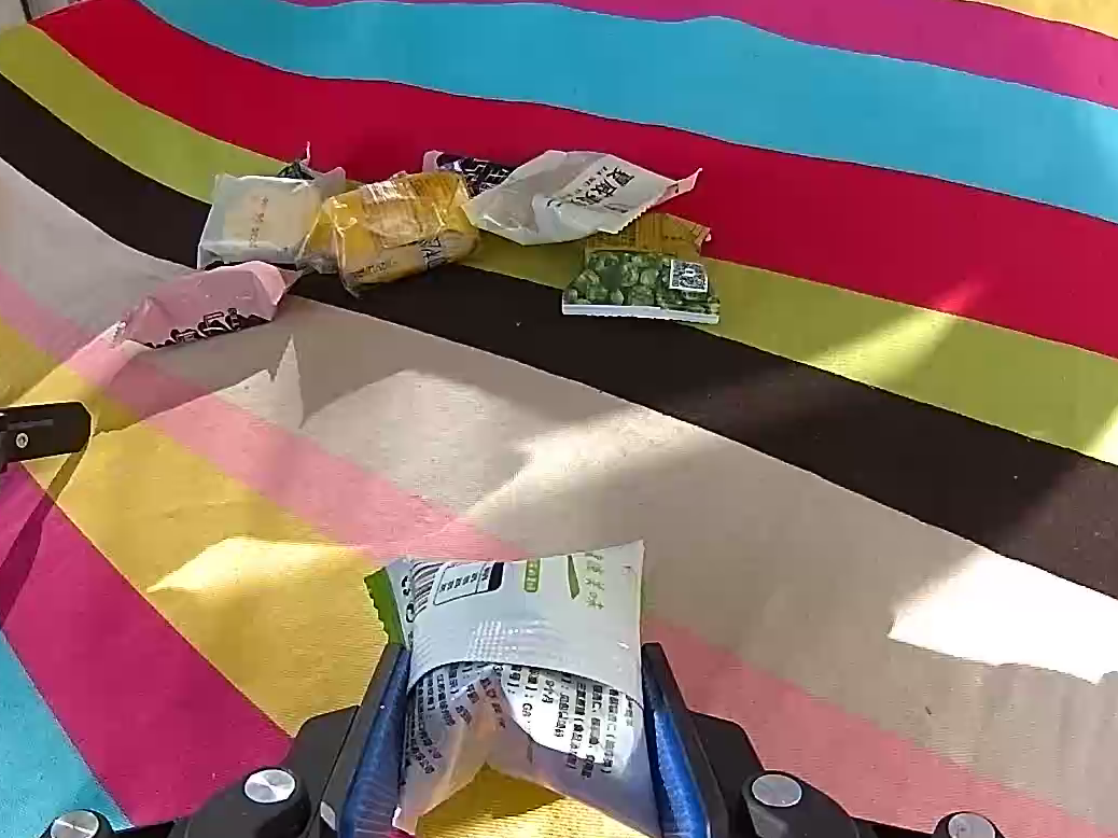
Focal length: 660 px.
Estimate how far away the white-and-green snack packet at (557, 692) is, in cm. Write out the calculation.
Actual span ≈ 3.6 cm
Edge pixels: (410, 700), (642, 688)
Span in pixels = √((642 − 410)² + (700 − 688)²) = 232 px
Depth = focal length × actual span / span in pixels = 660 × 3.6 / 232 = 10.2 cm
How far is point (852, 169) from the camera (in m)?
0.222
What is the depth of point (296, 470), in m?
0.187
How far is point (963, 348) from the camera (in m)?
0.178
